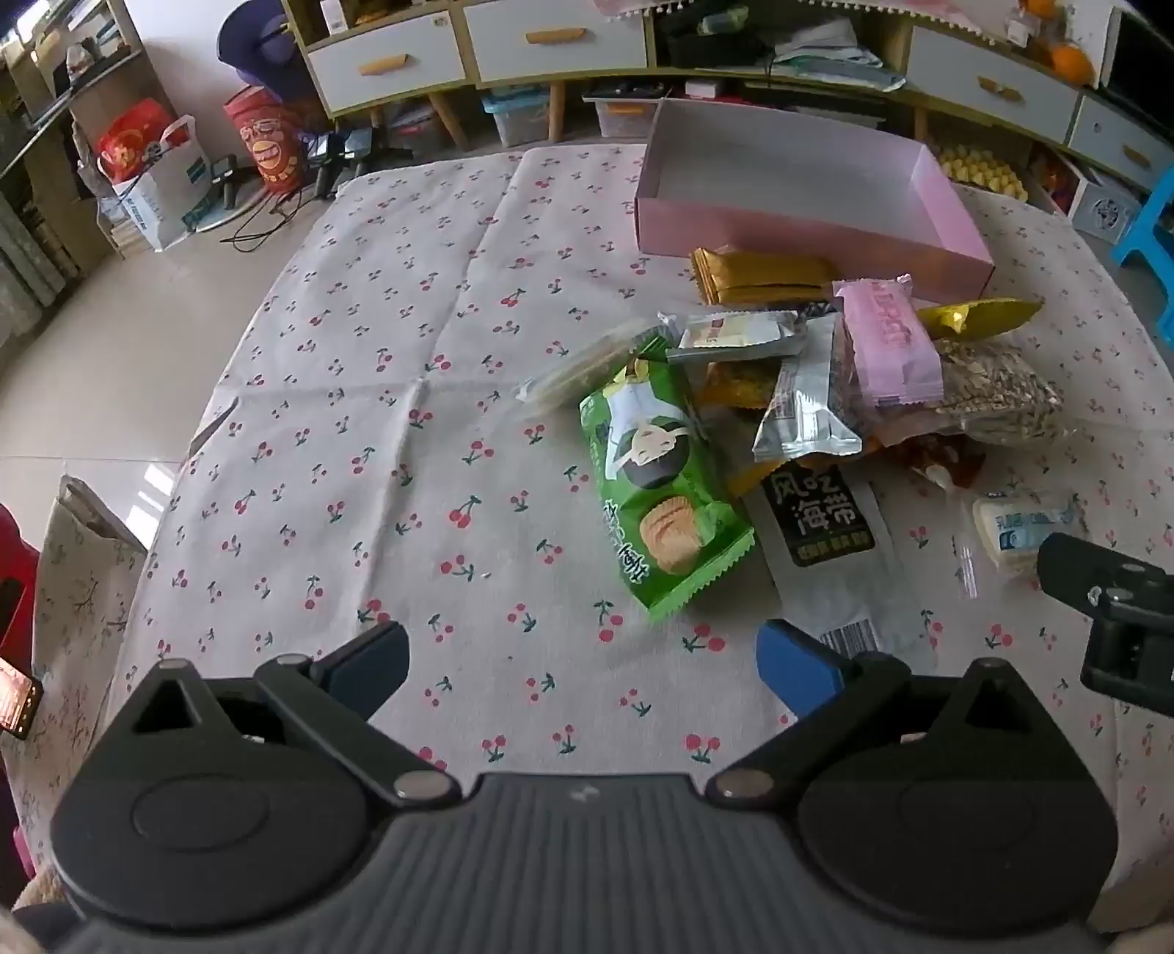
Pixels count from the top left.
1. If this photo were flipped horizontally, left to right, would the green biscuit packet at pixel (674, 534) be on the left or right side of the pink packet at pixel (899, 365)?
right
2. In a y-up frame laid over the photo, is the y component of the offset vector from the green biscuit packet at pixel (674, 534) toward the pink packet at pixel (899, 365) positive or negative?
positive
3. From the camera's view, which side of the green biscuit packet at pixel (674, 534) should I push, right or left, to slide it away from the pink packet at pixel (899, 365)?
right
